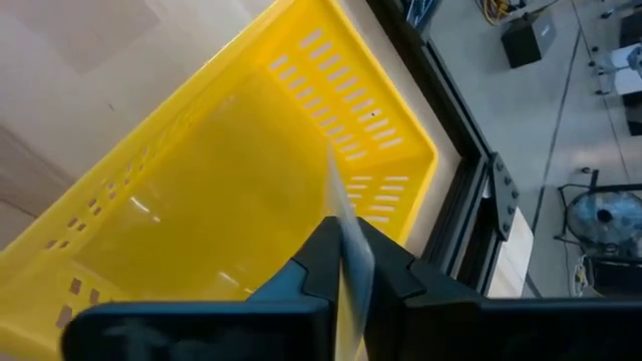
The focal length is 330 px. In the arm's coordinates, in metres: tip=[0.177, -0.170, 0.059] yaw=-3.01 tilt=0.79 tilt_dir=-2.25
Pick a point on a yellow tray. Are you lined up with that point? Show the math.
Yellow tray: pixel (212, 191)
Where the gripper would land if lowered vertically: (257, 232)
Offset right in the image ≈ -0.025 m
Offset up in the image ≈ 0.019 m
Image right, in the arm's axes = (cos(yaw), sin(yaw)) = (cos(-3.01), sin(-3.01)) = (-0.991, -0.131)
Image up, in the arm's axes = (-sin(yaw), cos(yaw)) = (0.131, -0.991)
Move = offset right · image right + offset up · image up = -0.025 · (-0.991, -0.131) + 0.019 · (0.131, -0.991) = (0.027, -0.016) m
Goal = tip + move = (0.177, -0.170) + (0.027, -0.016) = (0.204, -0.186) m
Distance to move = √(0.027² + (-0.016)²) = 0.031 m
Lined up (within 0.02 m)? 0.031 ≥ 0.02, so no
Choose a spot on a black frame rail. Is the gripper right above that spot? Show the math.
Black frame rail: pixel (456, 202)
Where the gripper would land if lowered vertically: (257, 232)
Offset right in the image ≈ 0.182 m
Offset up in the image ≈ 0.023 m
Image right, in the arm's axes = (cos(yaw), sin(yaw)) = (cos(-3.01), sin(-3.01)) = (-0.991, -0.131)
Image up, in the arm's axes = (-sin(yaw), cos(yaw)) = (0.131, -0.991)
Move = offset right · image right + offset up · image up = 0.182 · (-0.991, -0.131) + 0.023 · (0.131, -0.991) = (-0.177, -0.047) m
Goal = tip + move = (0.177, -0.170) + (-0.177, -0.047) = (0.000, -0.217) m
Distance to move = √((-0.177)² + (-0.047)²) = 0.183 m
Lined up (within 0.02 m)? 0.183 ≥ 0.02, so no
